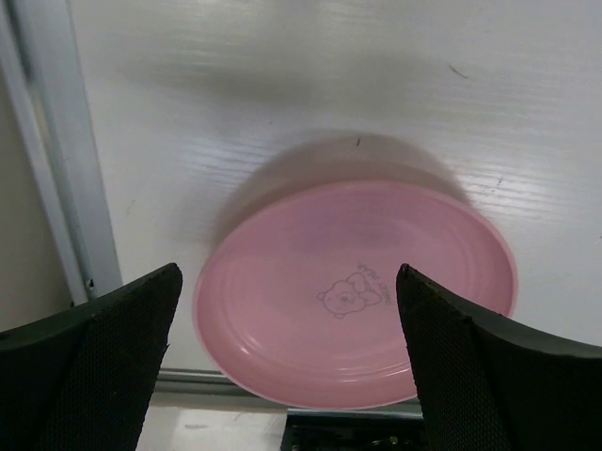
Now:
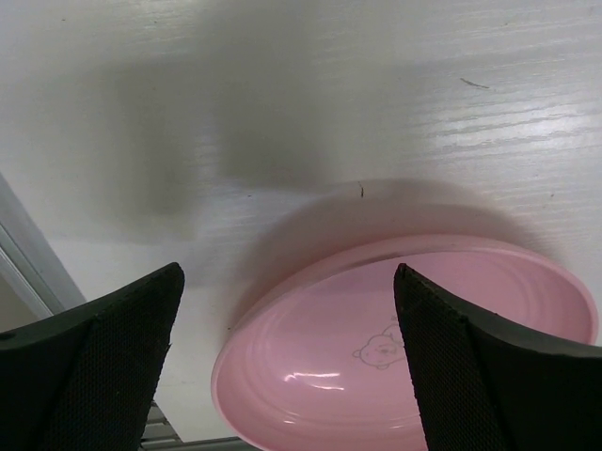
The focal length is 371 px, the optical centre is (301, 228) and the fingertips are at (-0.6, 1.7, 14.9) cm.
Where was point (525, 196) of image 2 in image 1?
[479, 175]
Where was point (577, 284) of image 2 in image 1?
[504, 246]
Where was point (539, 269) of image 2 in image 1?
[477, 227]
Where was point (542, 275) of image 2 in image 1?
[478, 234]
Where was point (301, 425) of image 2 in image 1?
[255, 359]
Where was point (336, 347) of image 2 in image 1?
[305, 284]
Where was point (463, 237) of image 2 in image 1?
[424, 189]
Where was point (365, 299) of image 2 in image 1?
[339, 240]
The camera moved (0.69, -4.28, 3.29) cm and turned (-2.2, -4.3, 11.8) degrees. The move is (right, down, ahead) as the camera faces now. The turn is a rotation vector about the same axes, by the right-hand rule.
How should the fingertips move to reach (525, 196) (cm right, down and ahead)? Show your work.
In image 1: (479, 175)
Lens distortion: small
With the camera's turn undone = (479, 175) rotated by (2.2, 4.3, -11.8) degrees = (499, 118)
Shift in y = 118 − 196 = -78 px
Pixels from centre = 118 − 228 = -110 px
Depth = (focal length × move down − pixels from centre × move ahead) ÷ shift = (371 × (-4.28) − (-110) × 3.29) ÷ (-78) = (-1587.88 − (-361.9)) ÷ (-78) = -1225.98 ÷ (-78) = 15.7 cm
Right of the camera ≈ 9.6 cm
Down from the camera ≈ -1.4 cm
From the fingertips = (right, down, depth) − fingertips = (9.6, -1.4, 15.7) − (-0.6, 1.7, 14.9) = (10.2, -3.1, 0.8) cm
Between the fingers? no
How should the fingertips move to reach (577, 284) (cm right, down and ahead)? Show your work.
In image 1: (504, 246)
Lens distortion: small
With the camera's turn undone = (504, 246) rotated by (2.2, 4.3, -11.8) degrees = (540, 186)
Shift in y = 186 − 284 = -98 px
Pixels from centre = 186 − 228 = -42 px
Depth = (focal length × move down − pixels from centre × move ahead) ÷ shift = (371 × (-4.28) − (-42) × 3.29) ÷ (-98) = (-1587.88 − (-138.18)) ÷ (-98) = -1449.7 ÷ (-98) = 14.8 cm
Right of the camera ≈ 11.2 cm
Down from the camera ≈ 2.2 cm
From the fingertips = (right, down, depth) − fingertips = (11.2, 2.2, 14.8) − (-0.6, 1.7, 14.9) = (11.8, 0.5, -0.1) cm
Between the fingers? no
